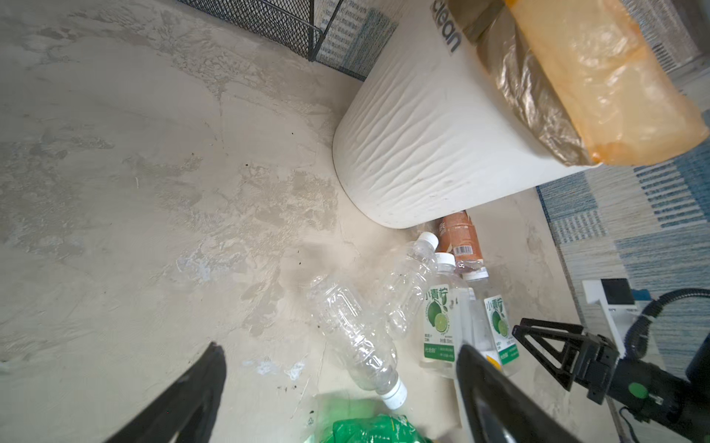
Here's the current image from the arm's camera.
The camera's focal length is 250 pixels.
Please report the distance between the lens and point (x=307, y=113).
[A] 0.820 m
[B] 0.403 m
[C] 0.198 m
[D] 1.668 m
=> [B]
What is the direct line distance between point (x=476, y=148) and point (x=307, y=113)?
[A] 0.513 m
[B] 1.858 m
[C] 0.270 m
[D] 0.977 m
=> [C]
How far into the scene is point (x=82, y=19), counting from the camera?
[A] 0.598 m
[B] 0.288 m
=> [B]
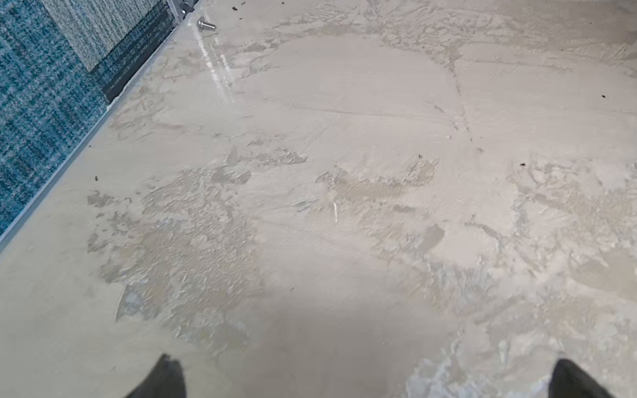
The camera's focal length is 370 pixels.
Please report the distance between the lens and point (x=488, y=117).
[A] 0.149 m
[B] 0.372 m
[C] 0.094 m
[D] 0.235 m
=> [D]
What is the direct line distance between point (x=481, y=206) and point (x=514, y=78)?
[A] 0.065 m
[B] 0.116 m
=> [B]
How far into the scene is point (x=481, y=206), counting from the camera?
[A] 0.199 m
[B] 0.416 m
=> [A]
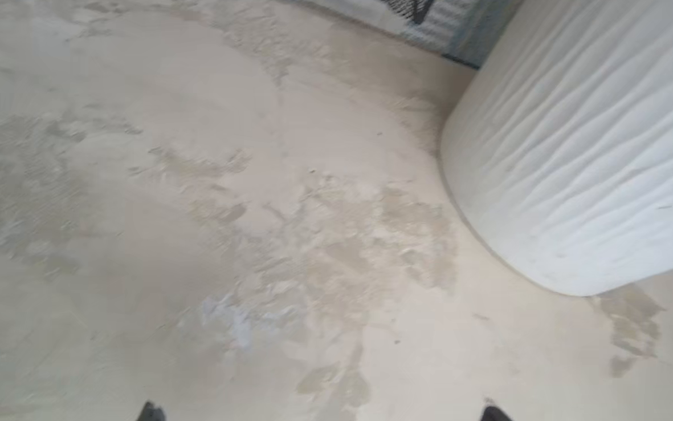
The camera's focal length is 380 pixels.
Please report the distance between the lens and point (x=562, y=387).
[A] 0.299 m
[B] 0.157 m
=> [A]
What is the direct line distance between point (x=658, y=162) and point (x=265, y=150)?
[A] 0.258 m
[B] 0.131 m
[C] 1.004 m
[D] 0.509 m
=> [A]
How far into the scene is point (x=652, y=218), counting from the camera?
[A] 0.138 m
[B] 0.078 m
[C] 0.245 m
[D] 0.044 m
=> [C]
